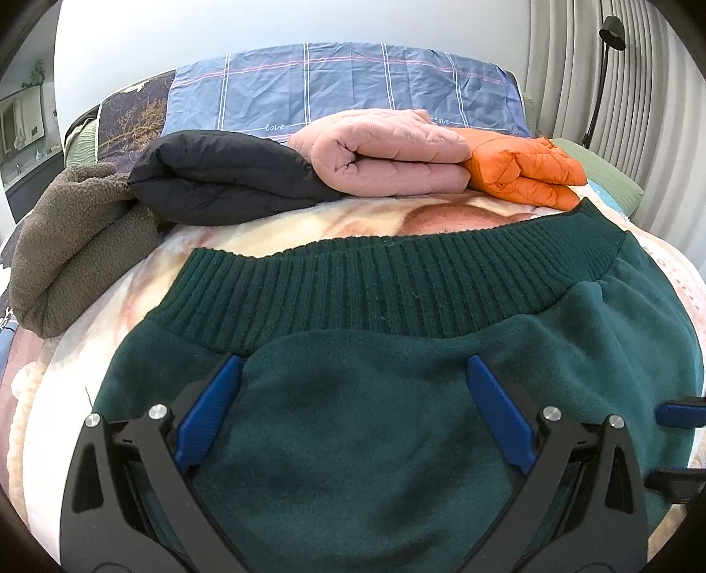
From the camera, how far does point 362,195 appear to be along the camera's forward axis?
313mm

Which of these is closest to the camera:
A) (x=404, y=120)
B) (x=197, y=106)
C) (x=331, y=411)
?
(x=331, y=411)

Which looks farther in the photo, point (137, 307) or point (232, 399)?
point (137, 307)

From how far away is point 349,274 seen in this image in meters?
0.13

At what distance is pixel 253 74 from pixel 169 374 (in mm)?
1075

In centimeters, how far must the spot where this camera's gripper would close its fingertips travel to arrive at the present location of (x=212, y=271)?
8.6

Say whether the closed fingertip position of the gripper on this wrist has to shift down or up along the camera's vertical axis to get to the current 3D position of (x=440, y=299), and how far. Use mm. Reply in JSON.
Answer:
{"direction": "up", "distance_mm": 26}

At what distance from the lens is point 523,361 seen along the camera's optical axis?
98mm

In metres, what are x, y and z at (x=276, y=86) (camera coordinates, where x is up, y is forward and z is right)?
(0.704, 0.770, -0.277)

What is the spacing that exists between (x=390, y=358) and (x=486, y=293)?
60mm

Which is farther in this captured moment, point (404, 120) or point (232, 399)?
point (404, 120)

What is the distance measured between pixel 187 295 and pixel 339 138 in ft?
0.75

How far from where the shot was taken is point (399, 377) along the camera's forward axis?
0.327 ft

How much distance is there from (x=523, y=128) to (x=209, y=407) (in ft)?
4.57

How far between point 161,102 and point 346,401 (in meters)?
1.21

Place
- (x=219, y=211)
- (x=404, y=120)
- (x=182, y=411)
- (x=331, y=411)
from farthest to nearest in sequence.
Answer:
(x=404, y=120), (x=219, y=211), (x=331, y=411), (x=182, y=411)

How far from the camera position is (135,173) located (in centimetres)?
18.6

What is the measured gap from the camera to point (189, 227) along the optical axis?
0.912ft

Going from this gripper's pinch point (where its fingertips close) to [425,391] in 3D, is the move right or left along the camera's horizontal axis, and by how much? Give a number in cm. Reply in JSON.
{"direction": "right", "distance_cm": 2.9}

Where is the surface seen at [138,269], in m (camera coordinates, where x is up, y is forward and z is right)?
(0.013, 0.237, -0.242)

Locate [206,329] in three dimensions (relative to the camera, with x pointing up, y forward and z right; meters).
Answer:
(-0.023, 0.112, -0.068)

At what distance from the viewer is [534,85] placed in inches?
39.62

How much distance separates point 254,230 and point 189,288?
154 mm

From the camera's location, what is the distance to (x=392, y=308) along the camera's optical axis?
0.12 m

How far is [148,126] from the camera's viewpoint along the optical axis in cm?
70.8

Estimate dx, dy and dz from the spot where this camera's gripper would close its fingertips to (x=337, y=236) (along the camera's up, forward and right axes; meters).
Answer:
(0.078, 0.128, -0.014)

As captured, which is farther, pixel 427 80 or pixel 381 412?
pixel 427 80
